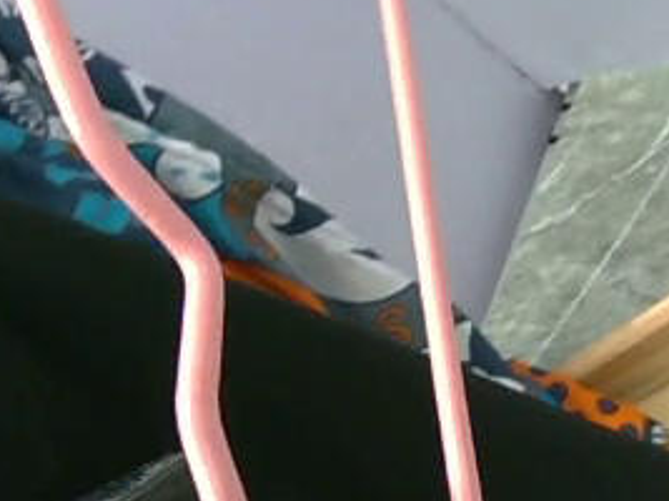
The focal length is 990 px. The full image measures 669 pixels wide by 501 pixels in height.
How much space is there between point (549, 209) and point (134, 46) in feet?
0.96

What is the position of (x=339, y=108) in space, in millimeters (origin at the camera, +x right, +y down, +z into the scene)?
(6, -95, 697)

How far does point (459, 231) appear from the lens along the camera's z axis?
748 millimetres

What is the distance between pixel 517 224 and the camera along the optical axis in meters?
0.78

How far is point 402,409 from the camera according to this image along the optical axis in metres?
0.24

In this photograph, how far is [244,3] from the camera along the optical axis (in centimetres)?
66.1

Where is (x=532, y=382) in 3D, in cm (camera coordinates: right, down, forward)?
(10.6, 7.0, 51.9)

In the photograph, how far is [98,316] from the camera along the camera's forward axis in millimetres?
229

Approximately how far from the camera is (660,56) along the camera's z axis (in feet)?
2.25

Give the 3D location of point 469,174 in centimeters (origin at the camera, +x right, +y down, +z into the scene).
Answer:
(10.3, -5.8, 75.5)

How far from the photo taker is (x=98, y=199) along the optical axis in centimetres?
41.3

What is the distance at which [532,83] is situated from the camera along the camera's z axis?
30.90 inches

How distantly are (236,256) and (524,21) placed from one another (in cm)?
36.9

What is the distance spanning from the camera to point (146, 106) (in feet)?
1.54

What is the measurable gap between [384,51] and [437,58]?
47mm
